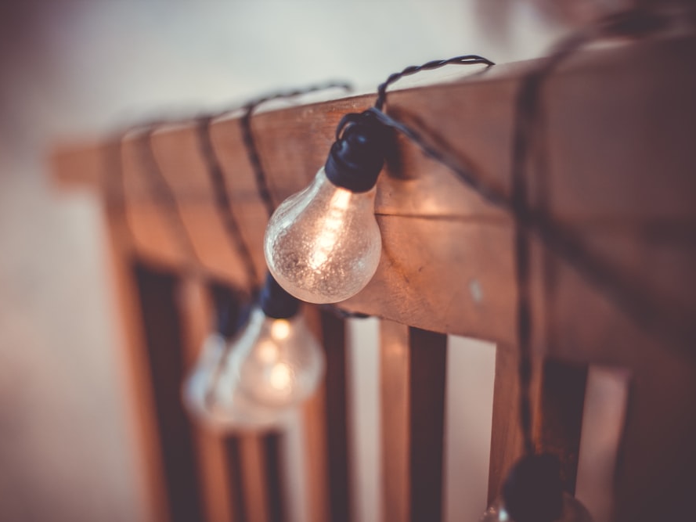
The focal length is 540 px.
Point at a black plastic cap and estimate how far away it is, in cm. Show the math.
Position in the image: (358, 156)
Endpoints: (343, 187), (374, 118)
Apparent size = √((374 - 343)² + (187 - 118)²) = 76 px
Actual size ≈ 3.4 cm
Depth = focal length · actual size / apparent size = 540 · 3.4 / 76 = 24.2 cm
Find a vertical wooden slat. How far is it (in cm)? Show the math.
Position in the image: (504, 419)
Endpoints: (492, 501), (509, 346)
Apparent size = √((509 - 492)² + (501 - 346)²) = 156 px
Actual size ≈ 8.9 cm
Depth = focal length · actual size / apparent size = 540 · 8.9 / 156 = 30.8 cm
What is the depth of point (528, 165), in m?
0.219
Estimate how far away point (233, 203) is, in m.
0.409
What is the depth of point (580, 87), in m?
0.202
